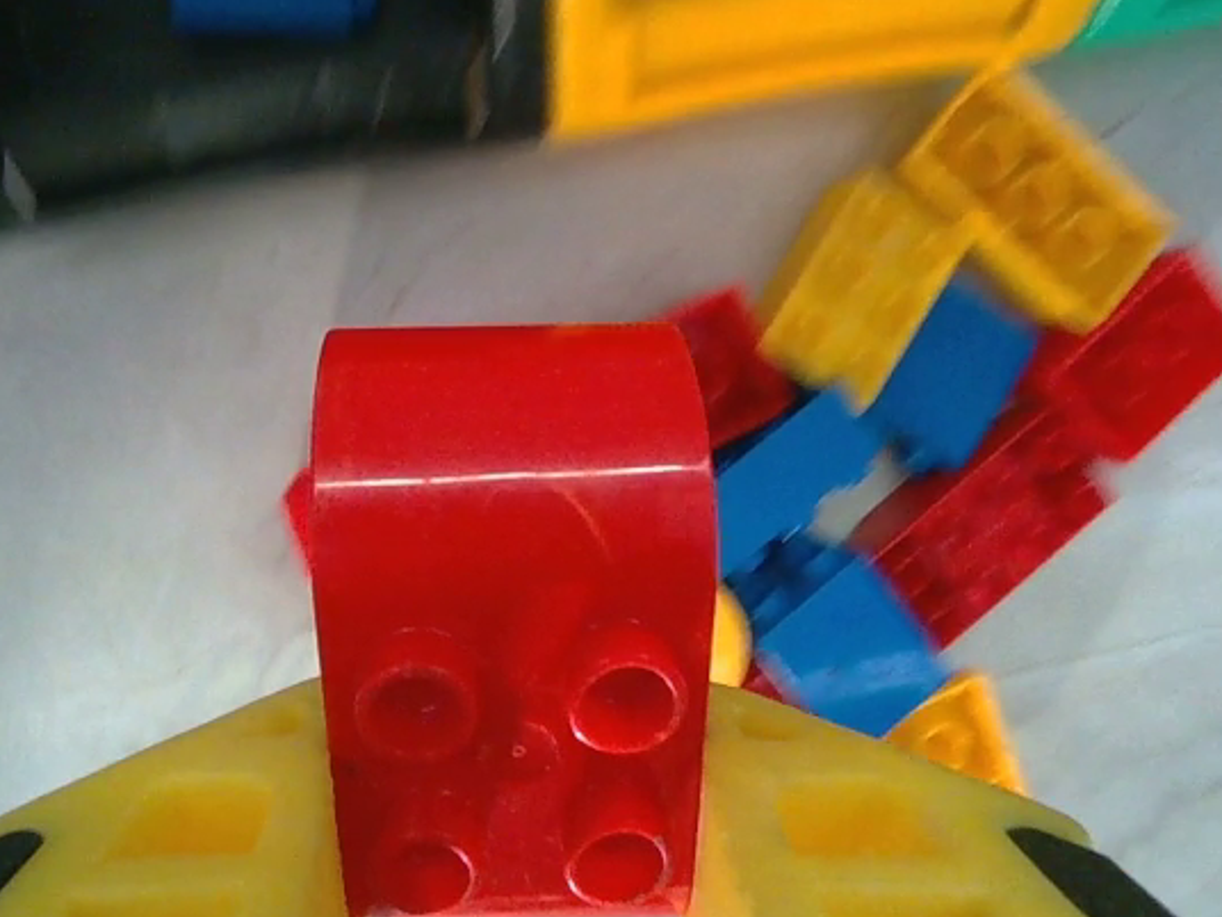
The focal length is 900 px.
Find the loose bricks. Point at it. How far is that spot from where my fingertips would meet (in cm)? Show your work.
Where the fingertips would meet: pixel (521, 736), depth ≈ 9.3 cm
Loose bricks: pixel (938, 441), depth ≈ 22.0 cm
Ahead = object depth - fingertip depth = 22.0 - 9.3 = 12.7 cm
Right of the fingertips ≈ 10.4 cm
Down from the fingertips ≈ -2.4 cm
Distance = √(ahead² + right² + down²) = √(12.7² + 10.4² + (-2.4)²) = 16.6 cm
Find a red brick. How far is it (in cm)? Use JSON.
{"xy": [507, 601], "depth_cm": 6.7}
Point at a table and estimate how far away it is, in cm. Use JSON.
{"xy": [49, 507], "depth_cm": 21.0}
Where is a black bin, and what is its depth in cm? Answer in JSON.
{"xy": [142, 169], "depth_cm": 17.5}
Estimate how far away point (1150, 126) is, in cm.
23.7
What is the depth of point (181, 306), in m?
0.210
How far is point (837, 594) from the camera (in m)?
0.203
